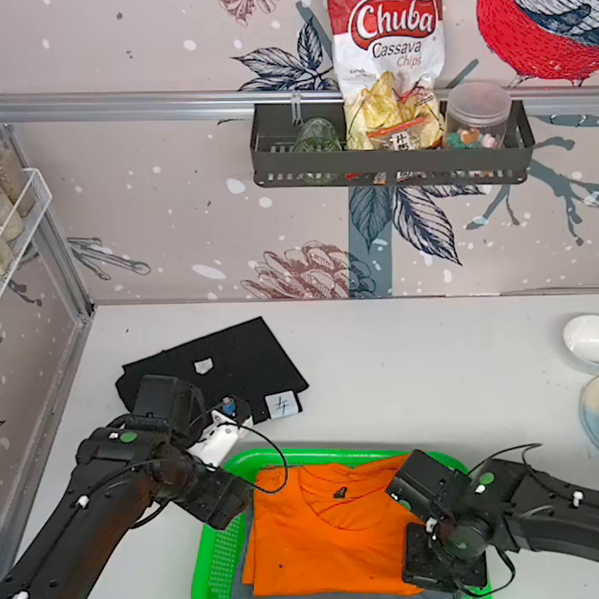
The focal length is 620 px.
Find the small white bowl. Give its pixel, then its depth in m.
(593, 340), 1.127 m
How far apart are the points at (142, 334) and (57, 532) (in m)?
0.730
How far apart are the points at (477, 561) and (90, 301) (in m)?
0.940
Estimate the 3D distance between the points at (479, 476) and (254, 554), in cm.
38.9
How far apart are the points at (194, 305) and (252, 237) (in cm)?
19.1
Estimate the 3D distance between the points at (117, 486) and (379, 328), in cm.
71.4
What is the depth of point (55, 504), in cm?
96.8
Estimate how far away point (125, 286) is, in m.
1.247
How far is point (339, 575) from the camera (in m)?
0.838
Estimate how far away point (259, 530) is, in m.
0.884
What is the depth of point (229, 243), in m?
1.192
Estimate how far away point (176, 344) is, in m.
1.160
